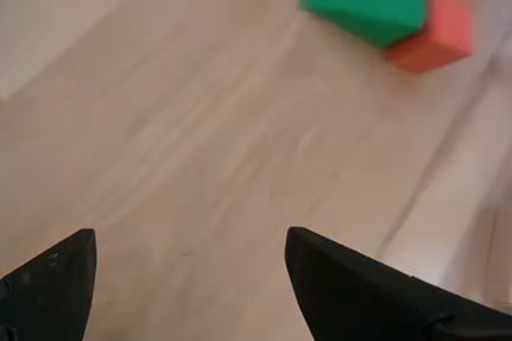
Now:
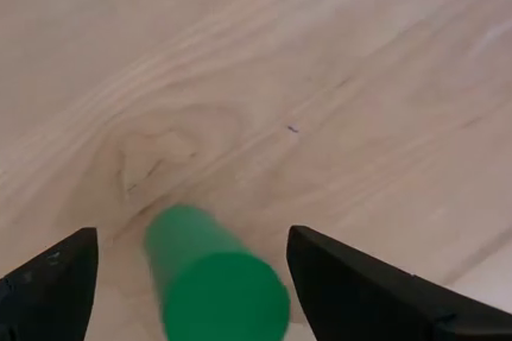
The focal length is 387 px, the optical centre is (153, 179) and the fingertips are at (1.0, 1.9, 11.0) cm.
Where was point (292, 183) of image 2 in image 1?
[197, 299]
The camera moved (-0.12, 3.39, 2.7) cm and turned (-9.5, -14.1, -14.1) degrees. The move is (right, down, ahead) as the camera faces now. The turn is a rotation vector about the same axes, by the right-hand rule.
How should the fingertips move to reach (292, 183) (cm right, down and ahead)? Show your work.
Same point in image 1: (197, 299)
Lens distortion: small
With the camera's turn undone = (197, 299) rotated by (9.5, 14.1, 14.1) degrees = (270, 255)
Shift in y = 255 - 183 = 72 px
Pixels from centre = 255 - 179 = 76 px
Depth = (focal length * move down - pixels from centre * move ahead) / shift = (387 * 3.39 - 76 * 2.7) / 72 = (1311.93 - 205.2) / 72 = 1106.73 / 72 = 15.4 cm
Right of the camera = (x - centre x) * depth / focal length = (292 - 153) * 15.4 / 387 = 5.5 cm
Down from the camera = (y - centre y) * depth / focal length = (183 - 179) * 15.4 / 387 = 0.2 cm
From the fingertips = (right, down, depth) - fingertips = (5.5, 0.2, 15.4) - (1.0, 1.9, 11.0) = (4.5, -1.7, 4.4) cm
Between the fingers? no
